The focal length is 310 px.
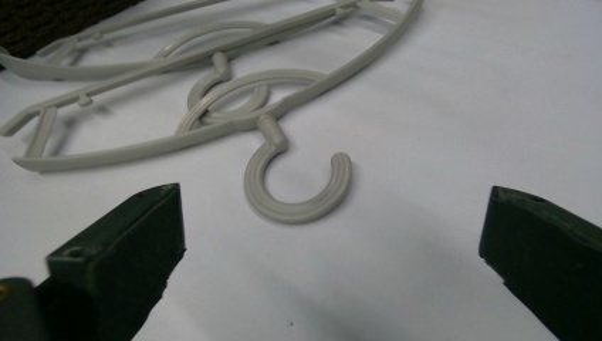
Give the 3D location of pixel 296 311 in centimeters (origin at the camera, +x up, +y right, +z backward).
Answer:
(-6.5, -0.2, -14.1)

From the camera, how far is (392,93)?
9.05 inches

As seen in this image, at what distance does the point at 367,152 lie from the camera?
0.643ft

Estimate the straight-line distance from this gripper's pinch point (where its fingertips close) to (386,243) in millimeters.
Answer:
64

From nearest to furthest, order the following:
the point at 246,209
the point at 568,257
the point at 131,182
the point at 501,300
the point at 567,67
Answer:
the point at 568,257
the point at 501,300
the point at 246,209
the point at 131,182
the point at 567,67

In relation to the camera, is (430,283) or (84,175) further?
(84,175)

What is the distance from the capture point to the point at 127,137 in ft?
0.754

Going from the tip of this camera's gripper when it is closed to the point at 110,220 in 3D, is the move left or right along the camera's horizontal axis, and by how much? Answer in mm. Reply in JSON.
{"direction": "left", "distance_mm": 51}

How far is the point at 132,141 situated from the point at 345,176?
0.158 metres

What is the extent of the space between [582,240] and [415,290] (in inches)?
3.46

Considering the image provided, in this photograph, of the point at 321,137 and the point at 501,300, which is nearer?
the point at 501,300

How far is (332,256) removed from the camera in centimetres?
15.6

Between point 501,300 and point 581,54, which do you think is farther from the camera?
point 581,54

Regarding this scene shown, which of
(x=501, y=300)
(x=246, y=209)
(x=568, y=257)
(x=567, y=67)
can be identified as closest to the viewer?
(x=568, y=257)

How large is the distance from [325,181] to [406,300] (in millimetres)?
77

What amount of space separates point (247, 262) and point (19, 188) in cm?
17.7

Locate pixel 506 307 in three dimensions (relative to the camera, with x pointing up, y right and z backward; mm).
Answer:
(-59, 89, -132)

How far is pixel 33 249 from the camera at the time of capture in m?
0.178

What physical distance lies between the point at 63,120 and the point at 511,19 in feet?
1.311

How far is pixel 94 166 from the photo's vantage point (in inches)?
8.46

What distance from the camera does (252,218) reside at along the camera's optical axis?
17.5cm

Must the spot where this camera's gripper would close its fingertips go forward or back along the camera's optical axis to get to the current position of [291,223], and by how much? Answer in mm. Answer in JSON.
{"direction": "forward", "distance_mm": 57}

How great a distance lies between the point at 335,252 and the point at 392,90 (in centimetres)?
13.7

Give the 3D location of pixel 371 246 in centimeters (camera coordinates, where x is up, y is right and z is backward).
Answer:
(-3.9, 3.6, -15.7)

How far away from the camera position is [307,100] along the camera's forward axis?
23.1cm

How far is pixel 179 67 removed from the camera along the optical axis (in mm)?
274

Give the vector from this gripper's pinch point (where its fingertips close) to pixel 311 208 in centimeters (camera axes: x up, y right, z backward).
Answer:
(-1.4, -0.3, -5.9)
